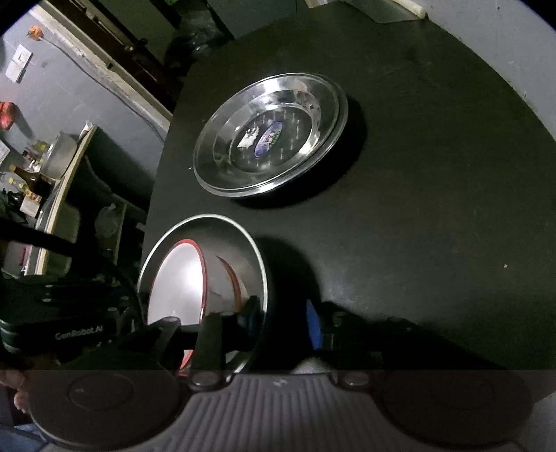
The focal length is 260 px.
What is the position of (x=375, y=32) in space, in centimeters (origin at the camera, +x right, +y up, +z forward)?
(14.1, 31.2, 26.9)

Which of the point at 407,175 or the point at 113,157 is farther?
the point at 113,157

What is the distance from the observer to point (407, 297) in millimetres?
152

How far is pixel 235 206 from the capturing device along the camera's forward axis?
246mm

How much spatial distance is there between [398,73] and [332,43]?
13.9 centimetres

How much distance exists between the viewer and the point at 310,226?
0.20 meters

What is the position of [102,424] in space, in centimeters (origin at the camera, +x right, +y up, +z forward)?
(-3.5, -3.6, 3.1)

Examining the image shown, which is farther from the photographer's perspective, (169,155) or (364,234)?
(169,155)

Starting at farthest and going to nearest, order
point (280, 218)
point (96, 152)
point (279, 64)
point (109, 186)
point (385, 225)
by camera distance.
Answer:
point (109, 186) > point (96, 152) > point (279, 64) > point (280, 218) > point (385, 225)

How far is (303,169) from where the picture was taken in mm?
188

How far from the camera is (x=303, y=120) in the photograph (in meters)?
0.23

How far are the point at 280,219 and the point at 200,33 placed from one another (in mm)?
1756

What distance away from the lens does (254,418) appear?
42 mm

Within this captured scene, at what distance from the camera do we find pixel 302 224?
20.6cm

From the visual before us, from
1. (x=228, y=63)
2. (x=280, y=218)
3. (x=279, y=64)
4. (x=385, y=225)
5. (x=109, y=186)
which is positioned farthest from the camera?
(x=109, y=186)

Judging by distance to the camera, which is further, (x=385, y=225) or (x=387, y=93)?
(x=387, y=93)

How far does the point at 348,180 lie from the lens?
0.20m

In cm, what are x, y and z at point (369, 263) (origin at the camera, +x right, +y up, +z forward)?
(6.1, -1.5, 17.2)

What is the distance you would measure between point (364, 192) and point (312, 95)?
0.12 metres

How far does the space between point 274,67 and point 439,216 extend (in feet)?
1.04

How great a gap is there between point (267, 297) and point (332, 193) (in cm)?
11.6

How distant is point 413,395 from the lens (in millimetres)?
45

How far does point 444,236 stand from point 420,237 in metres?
0.02
